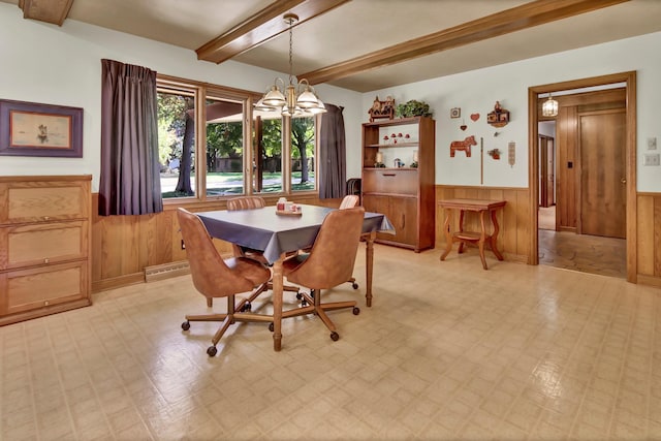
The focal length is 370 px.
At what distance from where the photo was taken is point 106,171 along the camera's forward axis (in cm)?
359

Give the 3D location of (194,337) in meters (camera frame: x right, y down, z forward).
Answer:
(-0.97, 0.83, 2.62)

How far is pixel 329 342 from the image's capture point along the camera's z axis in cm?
254

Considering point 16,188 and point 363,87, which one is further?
point 363,87

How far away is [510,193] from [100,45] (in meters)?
5.01

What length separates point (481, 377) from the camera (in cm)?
209

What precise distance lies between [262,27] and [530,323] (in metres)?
3.39

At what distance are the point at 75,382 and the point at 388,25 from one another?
12.5 feet

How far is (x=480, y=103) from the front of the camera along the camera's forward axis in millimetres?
5094

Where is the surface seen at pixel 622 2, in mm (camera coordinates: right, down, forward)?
(2293, -1712, 2885)

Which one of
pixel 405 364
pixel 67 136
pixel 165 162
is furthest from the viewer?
pixel 165 162

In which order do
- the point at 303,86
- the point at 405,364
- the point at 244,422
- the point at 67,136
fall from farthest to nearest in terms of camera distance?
the point at 303,86 → the point at 67,136 → the point at 405,364 → the point at 244,422

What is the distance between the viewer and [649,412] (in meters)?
1.77

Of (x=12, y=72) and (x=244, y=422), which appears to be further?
(x=12, y=72)

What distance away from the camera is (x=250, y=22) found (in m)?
3.39

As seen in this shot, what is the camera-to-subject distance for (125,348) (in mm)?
2463

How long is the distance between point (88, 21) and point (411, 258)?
442cm

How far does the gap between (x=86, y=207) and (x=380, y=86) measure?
4.54 m

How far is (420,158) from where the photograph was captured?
530cm

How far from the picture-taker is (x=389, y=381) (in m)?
2.06

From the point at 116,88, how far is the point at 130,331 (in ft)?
7.81

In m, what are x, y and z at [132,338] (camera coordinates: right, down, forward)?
(-1.41, 0.84, 2.62)
